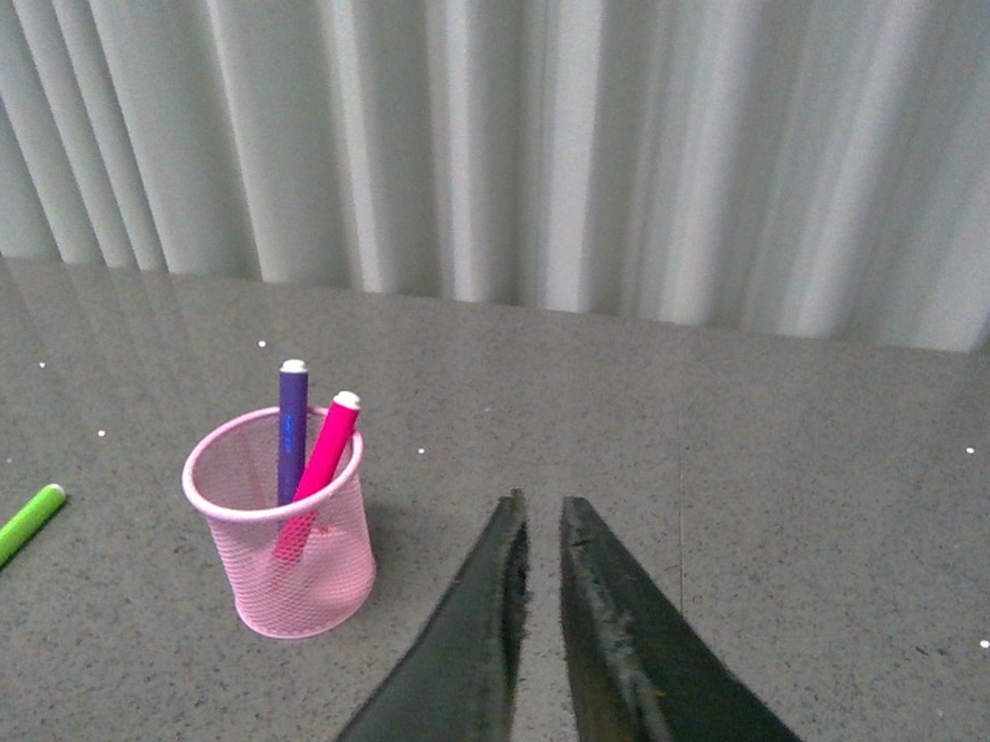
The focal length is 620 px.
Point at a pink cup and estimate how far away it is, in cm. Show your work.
Position in the image: (297, 599)
Endpoints: (250, 414), (342, 621)
Apparent size = √((342 - 250)² + (621 - 414)²) = 227 px
True size ≈ 12.4 cm
Depth = focal length × true size / apparent size = 620 × 12.4 / 227 = 33.9 cm
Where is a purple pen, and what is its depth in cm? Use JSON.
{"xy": [294, 377], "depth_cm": 32.9}
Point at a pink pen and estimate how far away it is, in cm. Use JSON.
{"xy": [342, 416], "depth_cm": 31.5}
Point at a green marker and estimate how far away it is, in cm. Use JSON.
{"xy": [47, 503], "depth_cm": 40.2}
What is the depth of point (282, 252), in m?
0.72
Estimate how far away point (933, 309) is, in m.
0.60
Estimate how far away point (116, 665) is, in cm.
31.3
